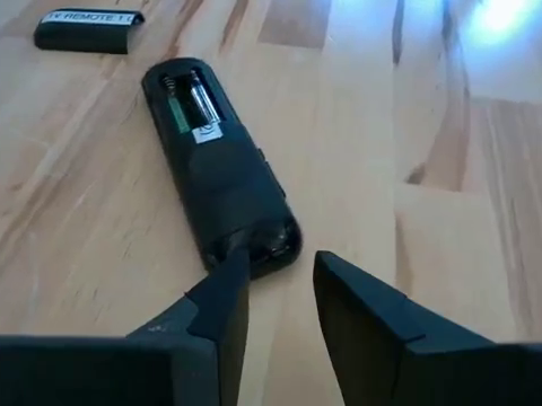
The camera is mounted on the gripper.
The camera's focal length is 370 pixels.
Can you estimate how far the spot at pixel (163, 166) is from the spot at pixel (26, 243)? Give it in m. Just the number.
0.072
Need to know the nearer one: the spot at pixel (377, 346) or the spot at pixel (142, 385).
spot at pixel (142, 385)
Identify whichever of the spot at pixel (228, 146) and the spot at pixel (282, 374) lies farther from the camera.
spot at pixel (228, 146)
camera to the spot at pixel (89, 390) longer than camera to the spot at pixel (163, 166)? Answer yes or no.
No.
